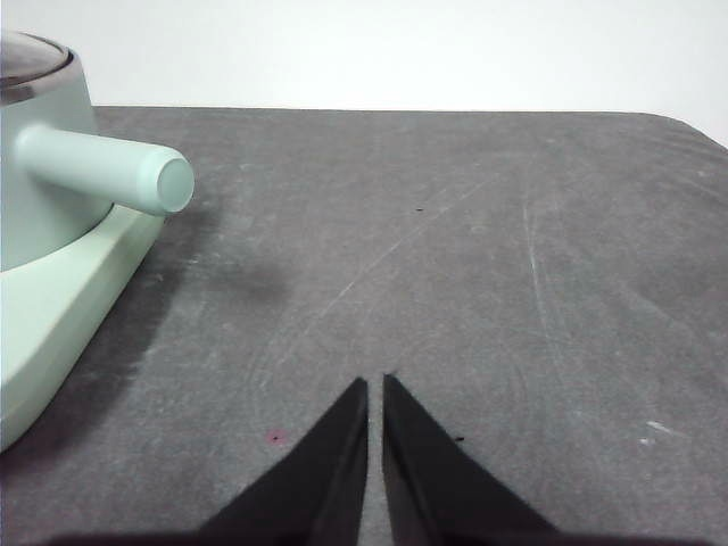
> Camera-to-spot at x=580, y=305 range in cm? Just the number.
34.4
> The spot at x=89, y=22 and the spot at x=491, y=422: distance in cm? Just the number.
66.3
> Estimate depth: the spot at x=367, y=196. Answer in cm. Just the number.
47.2
> So how far away from us is the spot at x=89, y=22 in this picture in cm? Just the number.
62.4
> Compute the depth of the spot at x=21, y=263 in camera coordinates. Answer in cm. Just the number.
26.7
> Can you tell how far the spot at x=491, y=422 is from the camera in cm? Just the number.
26.2
